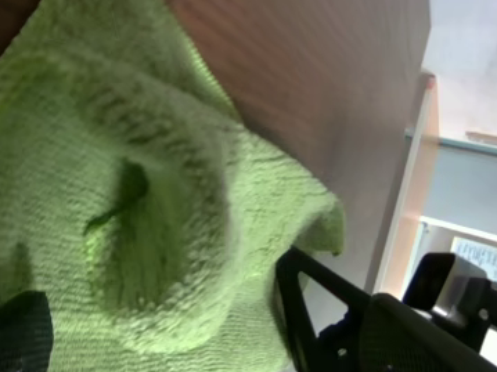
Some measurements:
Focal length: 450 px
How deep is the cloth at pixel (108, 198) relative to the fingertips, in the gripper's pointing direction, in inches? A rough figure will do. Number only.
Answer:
1
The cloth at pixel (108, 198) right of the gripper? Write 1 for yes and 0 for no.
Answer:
0
